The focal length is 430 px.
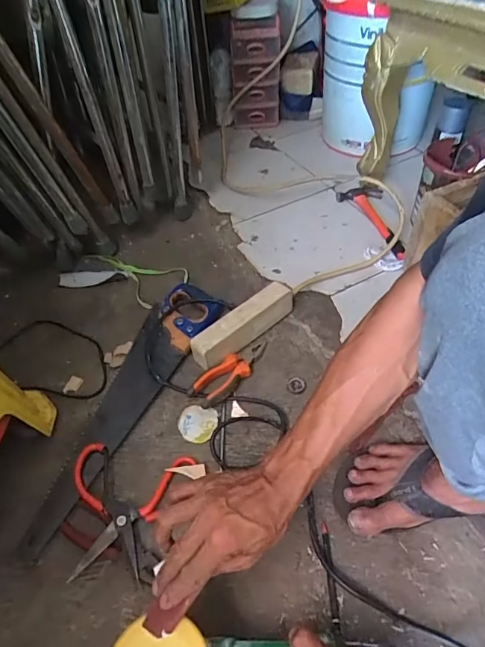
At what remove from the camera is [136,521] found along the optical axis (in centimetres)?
56.0

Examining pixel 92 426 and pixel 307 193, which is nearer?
pixel 92 426

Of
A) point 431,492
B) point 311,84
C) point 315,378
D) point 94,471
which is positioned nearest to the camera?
point 431,492

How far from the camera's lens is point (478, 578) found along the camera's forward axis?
0.512 m

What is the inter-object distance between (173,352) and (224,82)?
38.25 inches

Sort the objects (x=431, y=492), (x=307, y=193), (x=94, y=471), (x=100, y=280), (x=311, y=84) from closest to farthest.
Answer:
(x=431, y=492) < (x=94, y=471) < (x=100, y=280) < (x=307, y=193) < (x=311, y=84)

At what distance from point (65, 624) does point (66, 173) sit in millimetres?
675

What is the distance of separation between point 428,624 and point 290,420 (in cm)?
29.0

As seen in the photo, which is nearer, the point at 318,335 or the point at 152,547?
the point at 152,547

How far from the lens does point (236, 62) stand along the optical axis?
1128mm

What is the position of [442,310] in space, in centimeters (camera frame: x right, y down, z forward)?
(12.1, -0.8, 26.3)

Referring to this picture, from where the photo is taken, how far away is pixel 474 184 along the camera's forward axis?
0.722m

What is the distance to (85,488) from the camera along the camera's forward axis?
589 mm

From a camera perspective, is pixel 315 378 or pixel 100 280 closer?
pixel 315 378

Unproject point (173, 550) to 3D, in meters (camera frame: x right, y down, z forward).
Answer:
(-0.066, 0.215, 0.413)

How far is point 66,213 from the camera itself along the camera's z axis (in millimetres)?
806

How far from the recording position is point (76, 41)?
2.296ft

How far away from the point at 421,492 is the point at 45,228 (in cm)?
75.7

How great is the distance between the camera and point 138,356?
0.728 meters

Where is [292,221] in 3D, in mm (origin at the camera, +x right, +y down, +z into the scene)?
(112, -226, 962)

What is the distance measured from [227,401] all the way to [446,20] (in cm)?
70.8

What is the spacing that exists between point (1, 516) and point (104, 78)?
0.682 m

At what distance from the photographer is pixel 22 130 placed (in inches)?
26.66
